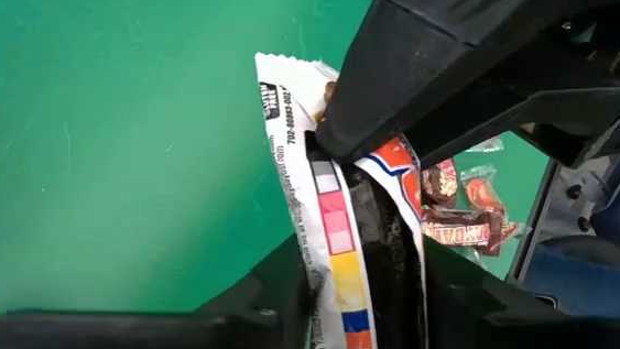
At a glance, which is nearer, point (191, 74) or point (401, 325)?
point (401, 325)

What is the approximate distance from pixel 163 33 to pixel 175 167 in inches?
4.03

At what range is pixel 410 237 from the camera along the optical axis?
83 mm

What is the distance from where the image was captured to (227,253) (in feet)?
0.805

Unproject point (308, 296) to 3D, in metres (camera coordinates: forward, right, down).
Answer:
(0.086, 0.000, 0.030)

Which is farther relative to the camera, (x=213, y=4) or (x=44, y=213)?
(x=213, y=4)

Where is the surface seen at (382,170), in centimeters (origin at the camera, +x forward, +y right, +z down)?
(8.3, 1.7, -0.1)

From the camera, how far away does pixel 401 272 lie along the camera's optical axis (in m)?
0.084

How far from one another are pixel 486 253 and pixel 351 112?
0.897ft

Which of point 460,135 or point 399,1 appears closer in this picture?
point 399,1

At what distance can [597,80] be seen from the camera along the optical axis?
0.098 m

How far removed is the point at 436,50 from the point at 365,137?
0.022 meters

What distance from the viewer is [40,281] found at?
207 mm

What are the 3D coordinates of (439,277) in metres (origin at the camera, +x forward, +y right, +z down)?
(0.072, 0.026, 0.021)

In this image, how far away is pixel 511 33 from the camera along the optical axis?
0.070 meters

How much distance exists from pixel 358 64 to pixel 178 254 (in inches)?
7.83

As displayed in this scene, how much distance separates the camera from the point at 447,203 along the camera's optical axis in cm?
30.3

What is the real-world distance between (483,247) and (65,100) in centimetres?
33.3

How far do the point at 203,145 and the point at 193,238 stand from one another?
0.066 m

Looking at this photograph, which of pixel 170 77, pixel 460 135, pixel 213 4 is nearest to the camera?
pixel 460 135

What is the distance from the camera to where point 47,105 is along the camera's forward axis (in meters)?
0.228

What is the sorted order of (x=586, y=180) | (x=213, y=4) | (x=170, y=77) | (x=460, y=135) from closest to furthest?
(x=460, y=135)
(x=170, y=77)
(x=213, y=4)
(x=586, y=180)

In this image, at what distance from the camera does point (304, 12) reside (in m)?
0.309
